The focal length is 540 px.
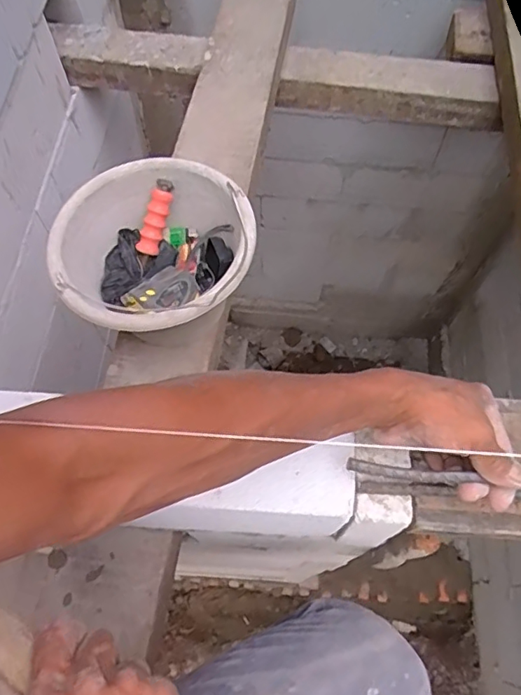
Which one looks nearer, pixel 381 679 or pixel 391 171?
pixel 381 679

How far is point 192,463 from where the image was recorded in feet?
1.040

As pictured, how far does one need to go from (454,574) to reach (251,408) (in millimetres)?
2224

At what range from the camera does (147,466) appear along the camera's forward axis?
299 millimetres

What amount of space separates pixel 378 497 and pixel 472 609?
203.4 cm

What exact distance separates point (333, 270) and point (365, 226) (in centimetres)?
32.3

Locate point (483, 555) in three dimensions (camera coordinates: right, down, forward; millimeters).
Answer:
(886, 827, 2143)

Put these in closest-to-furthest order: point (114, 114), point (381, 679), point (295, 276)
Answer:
point (381, 679) < point (114, 114) < point (295, 276)

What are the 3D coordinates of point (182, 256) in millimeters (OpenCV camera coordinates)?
(-114, -133, 791)

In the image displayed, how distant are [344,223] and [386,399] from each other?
190.7 cm

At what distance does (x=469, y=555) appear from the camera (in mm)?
2222

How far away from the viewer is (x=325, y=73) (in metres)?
1.158

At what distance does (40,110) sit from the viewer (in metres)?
1.100

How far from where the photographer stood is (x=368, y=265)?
242.8 cm

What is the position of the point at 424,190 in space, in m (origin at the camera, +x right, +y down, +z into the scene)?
(0.598, -0.575, 1.974)

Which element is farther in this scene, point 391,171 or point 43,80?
point 391,171

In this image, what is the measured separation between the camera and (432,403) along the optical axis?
16.13 inches

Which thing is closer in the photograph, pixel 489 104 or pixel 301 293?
pixel 489 104

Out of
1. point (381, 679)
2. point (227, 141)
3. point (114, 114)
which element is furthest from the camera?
point (114, 114)

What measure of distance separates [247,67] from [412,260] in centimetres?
148.2

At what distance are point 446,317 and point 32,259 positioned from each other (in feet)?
6.809

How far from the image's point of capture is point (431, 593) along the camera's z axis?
2.175 meters

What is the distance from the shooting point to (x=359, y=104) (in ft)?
3.939
